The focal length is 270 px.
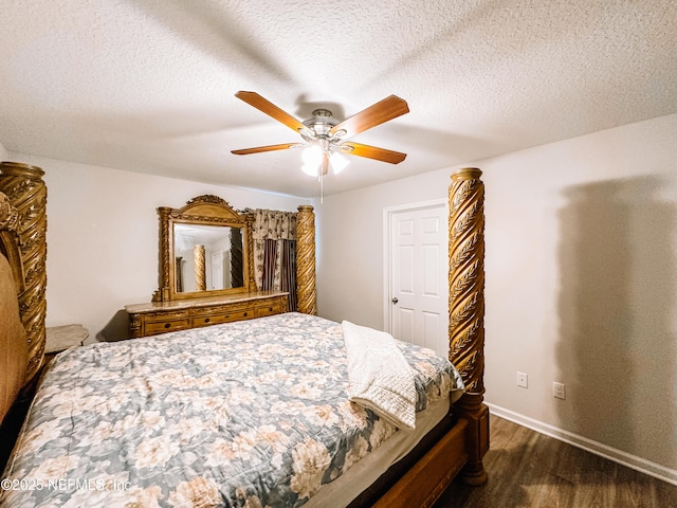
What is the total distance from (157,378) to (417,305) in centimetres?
256

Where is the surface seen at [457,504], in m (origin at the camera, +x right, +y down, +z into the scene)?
(0.68, 1.43, 1.57)

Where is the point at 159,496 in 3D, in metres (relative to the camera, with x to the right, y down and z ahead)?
(-0.45, 0.61, 0.69)

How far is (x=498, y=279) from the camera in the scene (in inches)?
98.6

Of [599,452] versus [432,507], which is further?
[599,452]

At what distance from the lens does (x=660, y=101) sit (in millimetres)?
1619

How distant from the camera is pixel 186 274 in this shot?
324 centimetres

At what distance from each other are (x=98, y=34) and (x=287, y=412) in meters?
1.72

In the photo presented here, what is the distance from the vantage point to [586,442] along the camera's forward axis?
6.64ft

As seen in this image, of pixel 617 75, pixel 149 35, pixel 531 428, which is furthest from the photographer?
pixel 531 428

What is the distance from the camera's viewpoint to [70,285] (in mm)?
2564

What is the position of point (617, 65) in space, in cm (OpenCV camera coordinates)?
(134, -90, 131)

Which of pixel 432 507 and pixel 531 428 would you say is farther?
pixel 531 428

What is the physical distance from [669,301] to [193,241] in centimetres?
419

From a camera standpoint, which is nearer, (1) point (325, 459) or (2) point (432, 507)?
(1) point (325, 459)

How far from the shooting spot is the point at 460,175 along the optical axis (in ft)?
5.70

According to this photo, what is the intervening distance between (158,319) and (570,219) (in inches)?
145

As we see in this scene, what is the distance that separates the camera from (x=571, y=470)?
1823 mm

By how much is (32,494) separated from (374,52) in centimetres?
184

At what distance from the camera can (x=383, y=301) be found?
3432 mm

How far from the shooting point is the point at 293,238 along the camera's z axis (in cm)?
412

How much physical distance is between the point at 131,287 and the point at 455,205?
3.22 metres

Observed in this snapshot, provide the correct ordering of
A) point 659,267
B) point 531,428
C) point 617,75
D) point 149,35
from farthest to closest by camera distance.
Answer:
1. point 531,428
2. point 659,267
3. point 617,75
4. point 149,35
